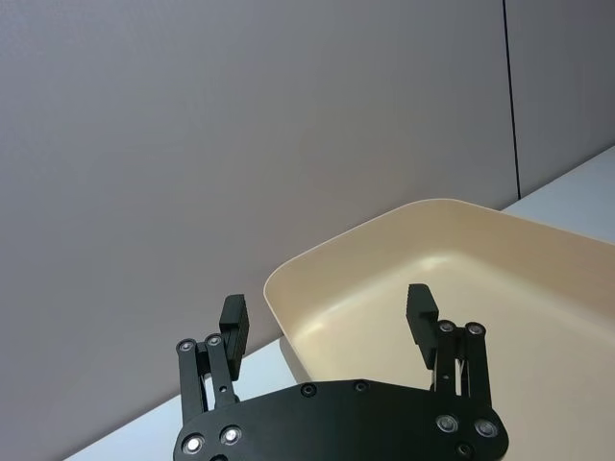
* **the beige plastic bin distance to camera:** 35.3 cm
